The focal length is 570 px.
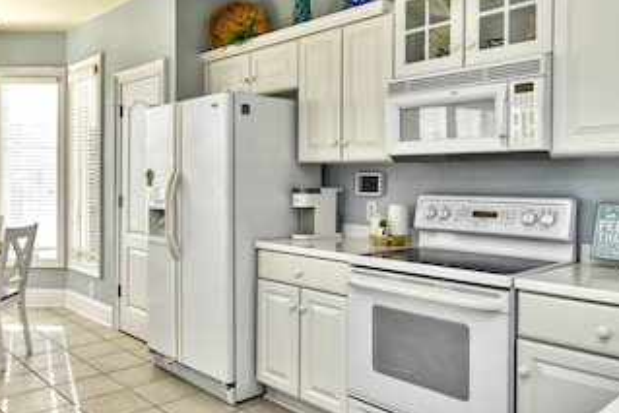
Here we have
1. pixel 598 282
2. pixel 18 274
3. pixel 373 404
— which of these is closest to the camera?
pixel 598 282

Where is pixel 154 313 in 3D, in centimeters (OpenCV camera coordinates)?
(-104, 70, 375)

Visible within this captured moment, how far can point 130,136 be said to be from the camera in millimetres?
4395

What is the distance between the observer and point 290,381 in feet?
10.2

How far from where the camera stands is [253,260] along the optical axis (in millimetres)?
3301

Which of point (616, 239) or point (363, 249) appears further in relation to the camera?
point (363, 249)

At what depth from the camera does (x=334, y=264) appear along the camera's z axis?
9.39 feet

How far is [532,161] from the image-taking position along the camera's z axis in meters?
2.74

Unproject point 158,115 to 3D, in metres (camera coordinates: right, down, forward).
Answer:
(-1.00, -0.60, 3.63)

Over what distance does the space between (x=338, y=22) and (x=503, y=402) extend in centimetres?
209

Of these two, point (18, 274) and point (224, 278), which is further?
point (18, 274)

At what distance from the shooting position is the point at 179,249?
3.49 metres

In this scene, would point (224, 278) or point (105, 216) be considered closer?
point (224, 278)

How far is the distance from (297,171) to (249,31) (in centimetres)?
101

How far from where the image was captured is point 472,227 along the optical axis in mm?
2801

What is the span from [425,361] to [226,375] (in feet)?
4.22

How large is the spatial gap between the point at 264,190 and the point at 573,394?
187 centimetres

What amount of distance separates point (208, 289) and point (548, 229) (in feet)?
5.98

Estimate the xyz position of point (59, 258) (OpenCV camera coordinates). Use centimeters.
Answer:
(-247, 51, 543)

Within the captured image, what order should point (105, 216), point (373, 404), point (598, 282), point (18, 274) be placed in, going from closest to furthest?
point (598, 282)
point (373, 404)
point (18, 274)
point (105, 216)

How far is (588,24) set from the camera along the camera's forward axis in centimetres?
229

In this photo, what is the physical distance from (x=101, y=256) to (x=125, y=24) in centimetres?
202

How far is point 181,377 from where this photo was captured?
361cm
